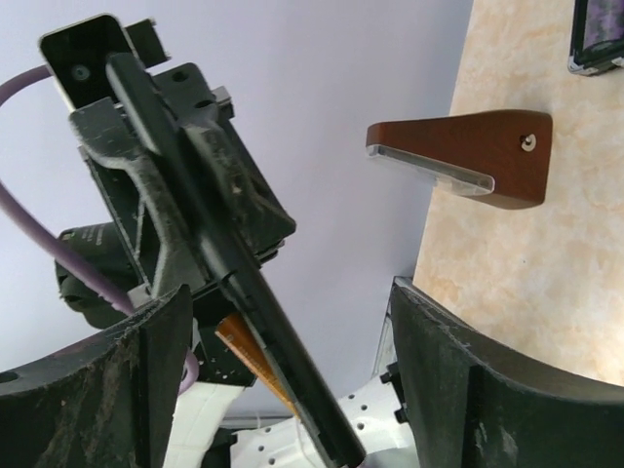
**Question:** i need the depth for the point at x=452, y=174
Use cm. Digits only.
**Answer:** 45.5

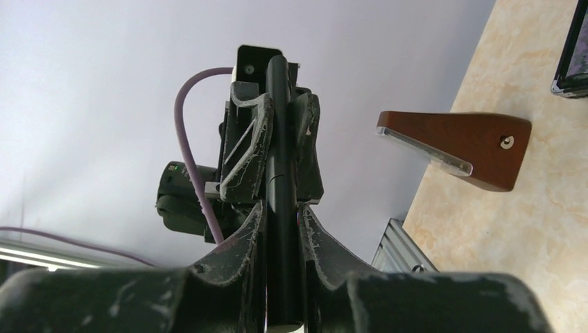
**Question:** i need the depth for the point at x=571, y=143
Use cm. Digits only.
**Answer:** 35.8

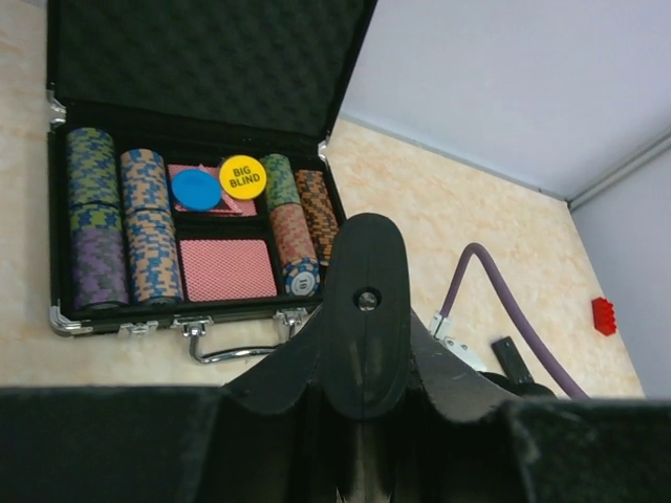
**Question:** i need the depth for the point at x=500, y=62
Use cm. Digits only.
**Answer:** 66.5

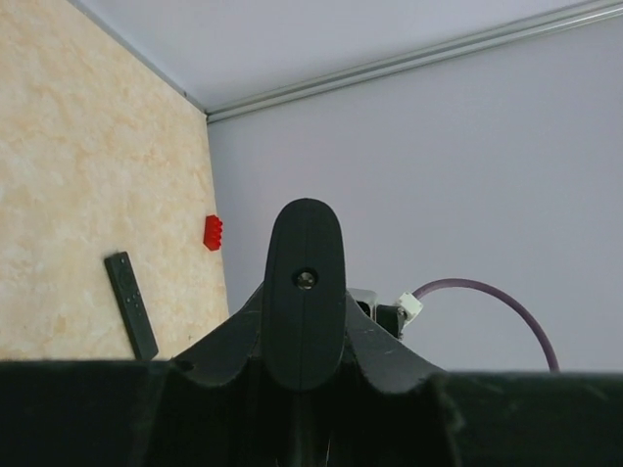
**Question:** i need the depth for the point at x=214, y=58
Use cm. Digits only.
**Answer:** 79.4

